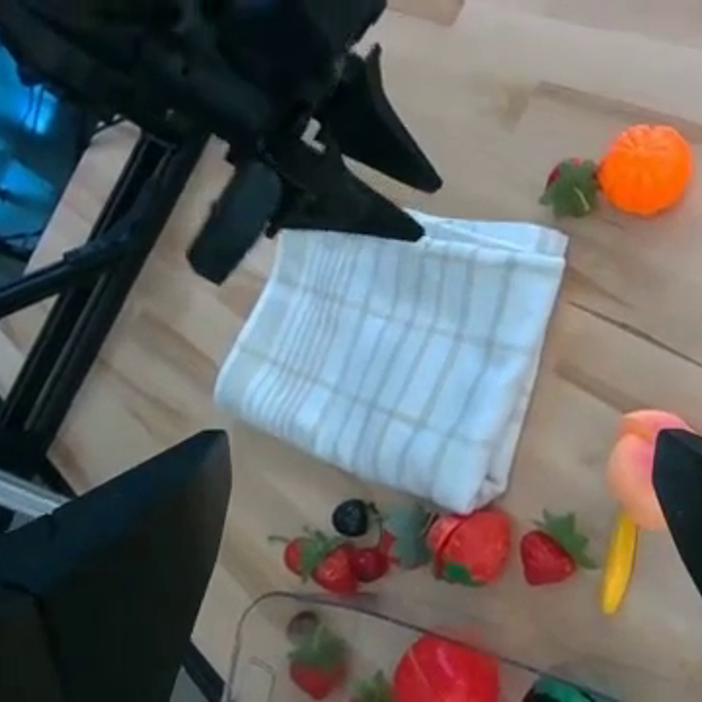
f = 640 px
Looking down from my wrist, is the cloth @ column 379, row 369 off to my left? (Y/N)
Y
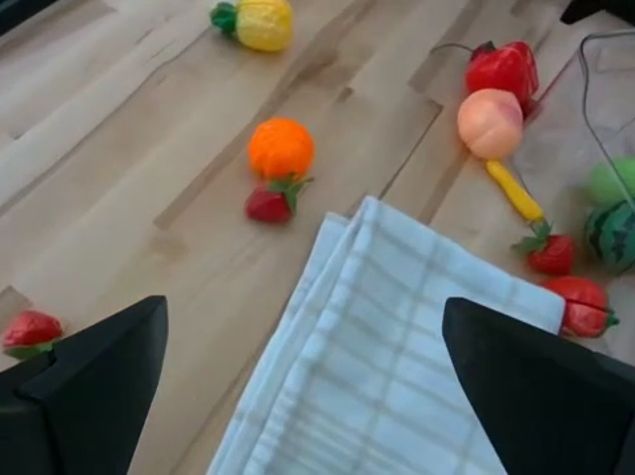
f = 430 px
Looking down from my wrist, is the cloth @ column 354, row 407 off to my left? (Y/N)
N
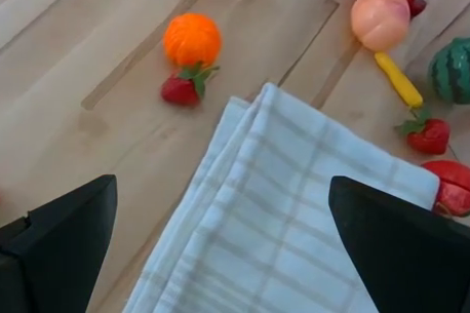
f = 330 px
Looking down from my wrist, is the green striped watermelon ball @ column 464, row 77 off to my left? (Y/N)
N
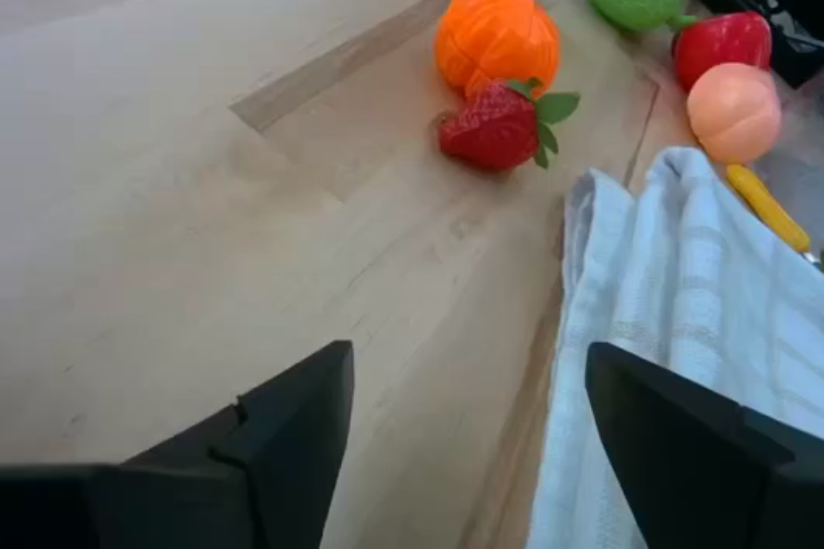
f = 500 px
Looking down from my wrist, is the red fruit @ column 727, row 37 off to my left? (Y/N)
N
